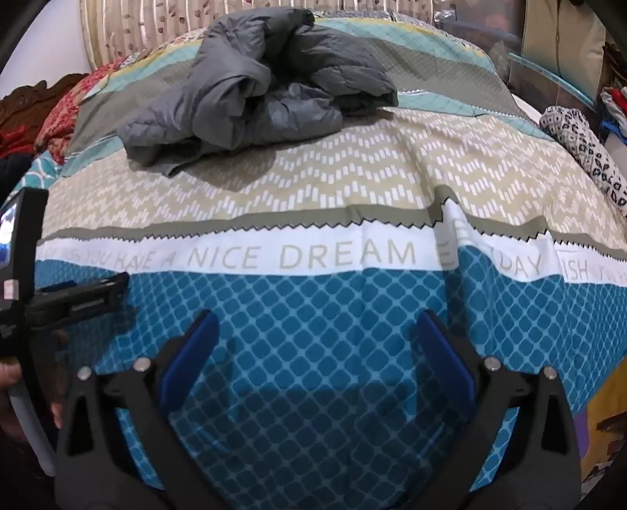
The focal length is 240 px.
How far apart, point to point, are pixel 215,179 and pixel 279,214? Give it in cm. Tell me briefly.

That's roughly 11.5 cm.

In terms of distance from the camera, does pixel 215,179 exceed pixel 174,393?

yes

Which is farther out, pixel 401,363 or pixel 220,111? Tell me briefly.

Probably pixel 220,111.

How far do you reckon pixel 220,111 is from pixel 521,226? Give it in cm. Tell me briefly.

Just about 30.3 cm.

